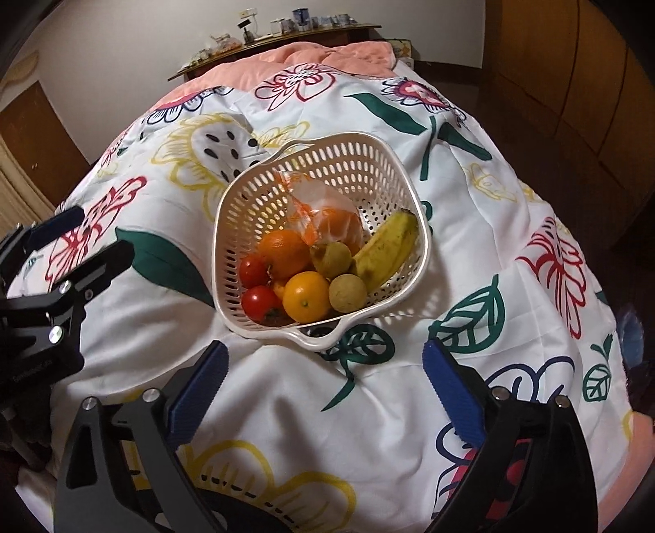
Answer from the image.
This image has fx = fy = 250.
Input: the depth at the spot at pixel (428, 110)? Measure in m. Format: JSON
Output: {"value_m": 0.351}
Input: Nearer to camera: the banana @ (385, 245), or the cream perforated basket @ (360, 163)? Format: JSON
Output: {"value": "banana"}
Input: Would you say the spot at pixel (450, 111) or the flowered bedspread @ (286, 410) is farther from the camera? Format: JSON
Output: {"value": "spot at pixel (450, 111)"}
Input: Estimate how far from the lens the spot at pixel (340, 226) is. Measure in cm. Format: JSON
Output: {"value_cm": 19.3}
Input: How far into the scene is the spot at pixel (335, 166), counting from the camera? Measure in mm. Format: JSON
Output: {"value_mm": 233}
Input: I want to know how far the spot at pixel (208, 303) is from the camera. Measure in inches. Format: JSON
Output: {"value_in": 7.1}
